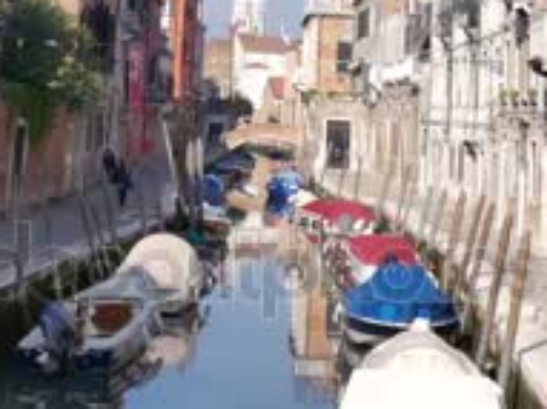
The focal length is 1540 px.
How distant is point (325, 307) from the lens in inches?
1136

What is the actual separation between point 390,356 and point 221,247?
2629 cm

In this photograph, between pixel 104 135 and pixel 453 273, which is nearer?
pixel 453 273

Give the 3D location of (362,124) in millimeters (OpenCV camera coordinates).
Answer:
(3542, -3208, 61439)

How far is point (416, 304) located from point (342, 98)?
158ft

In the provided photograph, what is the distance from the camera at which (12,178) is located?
100 feet

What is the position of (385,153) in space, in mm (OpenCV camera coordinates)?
(4002, -1858, 55276)

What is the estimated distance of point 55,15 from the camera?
104 feet

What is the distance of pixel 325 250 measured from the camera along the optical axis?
34242 mm

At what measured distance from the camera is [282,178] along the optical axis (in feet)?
167

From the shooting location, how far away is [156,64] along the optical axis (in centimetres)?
6233

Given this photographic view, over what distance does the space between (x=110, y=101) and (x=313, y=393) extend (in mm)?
25739

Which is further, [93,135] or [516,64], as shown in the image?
[93,135]

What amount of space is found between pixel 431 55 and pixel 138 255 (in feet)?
65.5

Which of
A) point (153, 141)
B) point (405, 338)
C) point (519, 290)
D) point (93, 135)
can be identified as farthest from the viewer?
point (153, 141)

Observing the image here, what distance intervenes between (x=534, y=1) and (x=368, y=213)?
8907 millimetres

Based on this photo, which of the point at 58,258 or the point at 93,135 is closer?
the point at 58,258

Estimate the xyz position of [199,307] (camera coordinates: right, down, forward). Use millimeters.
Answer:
(-1248, 1715, 25966)

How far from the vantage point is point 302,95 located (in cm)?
7365

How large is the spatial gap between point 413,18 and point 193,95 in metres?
30.0

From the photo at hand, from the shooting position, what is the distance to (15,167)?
101ft

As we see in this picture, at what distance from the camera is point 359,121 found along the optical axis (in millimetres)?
62428

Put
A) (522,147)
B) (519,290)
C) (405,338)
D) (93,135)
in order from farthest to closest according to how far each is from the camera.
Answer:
(93,135)
(522,147)
(519,290)
(405,338)
